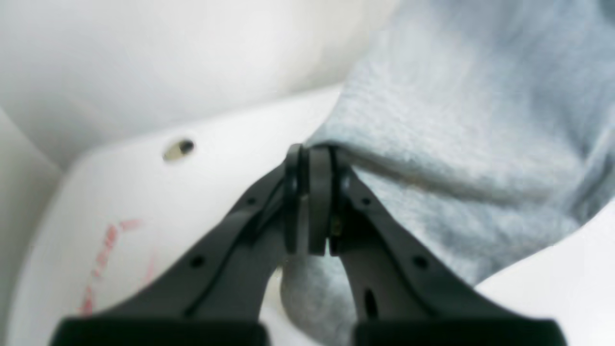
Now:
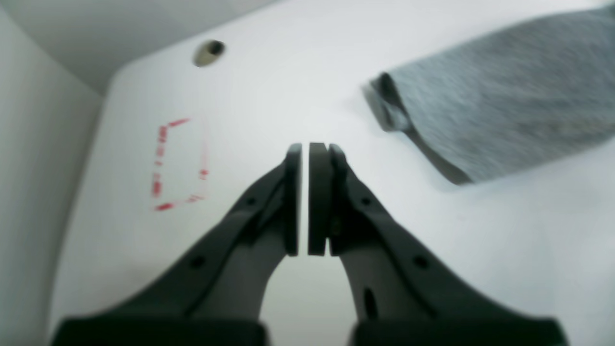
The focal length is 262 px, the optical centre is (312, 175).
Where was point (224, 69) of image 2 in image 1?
[189, 167]
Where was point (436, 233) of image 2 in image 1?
out of view
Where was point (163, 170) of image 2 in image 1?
[94, 278]
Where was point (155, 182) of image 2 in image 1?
[81, 293]
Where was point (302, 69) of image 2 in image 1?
hidden
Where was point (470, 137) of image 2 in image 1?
hidden
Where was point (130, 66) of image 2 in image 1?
[97, 151]
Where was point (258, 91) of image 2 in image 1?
[218, 196]
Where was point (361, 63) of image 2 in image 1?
hidden
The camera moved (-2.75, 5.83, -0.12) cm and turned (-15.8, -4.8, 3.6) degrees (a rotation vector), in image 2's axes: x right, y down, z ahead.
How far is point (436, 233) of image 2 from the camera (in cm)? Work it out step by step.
Match in image 1: out of view, so can't triangulate
Estimated depth ~ 24.3 cm
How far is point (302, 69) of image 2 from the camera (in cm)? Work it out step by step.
Match in image 1: hidden, so can't triangulate
Estimated depth ~ 39.5 cm
